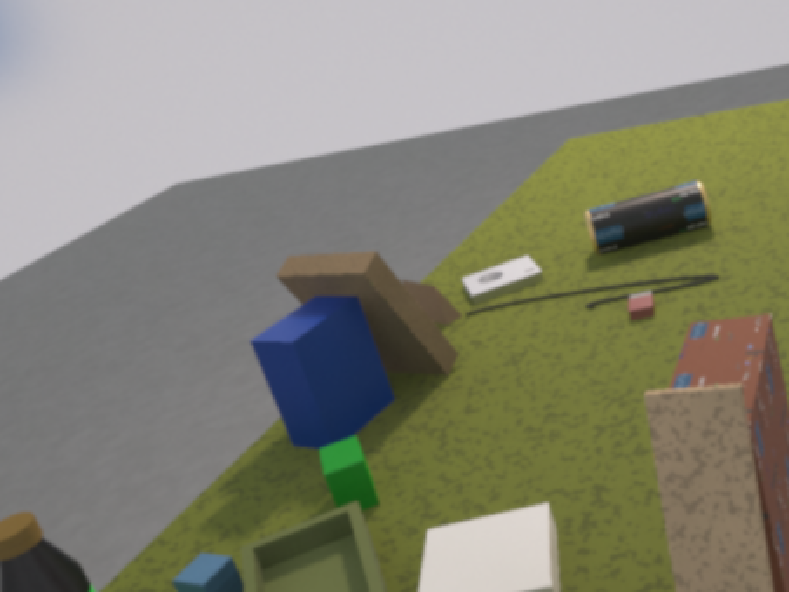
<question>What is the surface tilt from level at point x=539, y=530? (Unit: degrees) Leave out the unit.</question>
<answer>2</answer>
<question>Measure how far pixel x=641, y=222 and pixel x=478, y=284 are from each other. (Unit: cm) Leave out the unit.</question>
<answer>20</answer>
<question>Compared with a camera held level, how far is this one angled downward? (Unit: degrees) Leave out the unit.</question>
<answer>19</answer>
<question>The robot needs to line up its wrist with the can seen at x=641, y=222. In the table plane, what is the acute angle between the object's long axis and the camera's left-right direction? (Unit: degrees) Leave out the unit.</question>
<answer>6</answer>
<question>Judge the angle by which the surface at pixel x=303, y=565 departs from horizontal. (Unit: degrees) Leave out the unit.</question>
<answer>1</answer>
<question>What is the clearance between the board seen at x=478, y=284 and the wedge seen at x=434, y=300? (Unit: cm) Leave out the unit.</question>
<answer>3</answer>
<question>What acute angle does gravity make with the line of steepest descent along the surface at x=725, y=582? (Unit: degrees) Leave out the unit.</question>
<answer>17</answer>
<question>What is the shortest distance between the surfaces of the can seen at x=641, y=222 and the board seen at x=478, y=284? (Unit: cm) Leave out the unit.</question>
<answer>6</answer>
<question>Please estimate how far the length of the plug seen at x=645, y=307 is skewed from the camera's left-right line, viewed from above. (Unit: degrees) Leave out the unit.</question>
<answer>77</answer>
